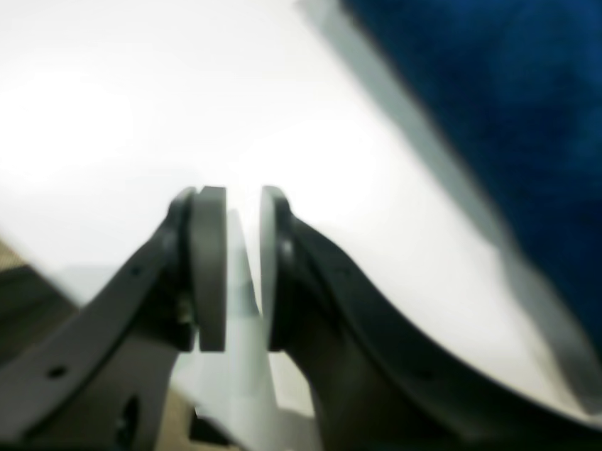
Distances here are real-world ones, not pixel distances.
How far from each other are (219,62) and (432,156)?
0.297ft

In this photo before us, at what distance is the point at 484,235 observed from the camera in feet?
0.547

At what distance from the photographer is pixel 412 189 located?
160mm

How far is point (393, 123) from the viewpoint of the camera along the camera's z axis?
6.20 inches

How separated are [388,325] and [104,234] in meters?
0.115

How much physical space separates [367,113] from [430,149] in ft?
0.096

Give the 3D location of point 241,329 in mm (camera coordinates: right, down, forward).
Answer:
(-24, 41, 149)

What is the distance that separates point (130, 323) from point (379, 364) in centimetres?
4.3

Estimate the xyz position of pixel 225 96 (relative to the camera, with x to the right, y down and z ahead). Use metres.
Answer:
(-0.029, -0.048, 0.146)

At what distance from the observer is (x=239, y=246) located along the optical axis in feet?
0.488

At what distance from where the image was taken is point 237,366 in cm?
15.1

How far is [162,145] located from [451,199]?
0.379 feet

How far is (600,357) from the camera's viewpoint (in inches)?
6.96

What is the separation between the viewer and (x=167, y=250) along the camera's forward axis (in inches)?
3.37

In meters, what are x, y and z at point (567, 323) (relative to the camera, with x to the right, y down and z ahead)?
(0.112, 0.042, 0.176)

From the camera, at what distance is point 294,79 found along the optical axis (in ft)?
0.492

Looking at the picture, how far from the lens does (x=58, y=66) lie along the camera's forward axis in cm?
13.5

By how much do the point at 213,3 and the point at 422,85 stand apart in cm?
8.3
